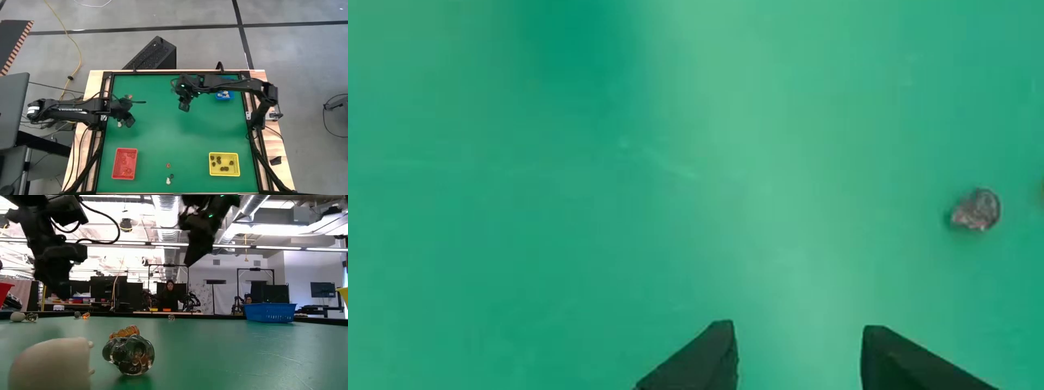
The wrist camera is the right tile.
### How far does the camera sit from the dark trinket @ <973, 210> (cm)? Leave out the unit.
27.2

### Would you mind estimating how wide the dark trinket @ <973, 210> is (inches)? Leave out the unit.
1.0

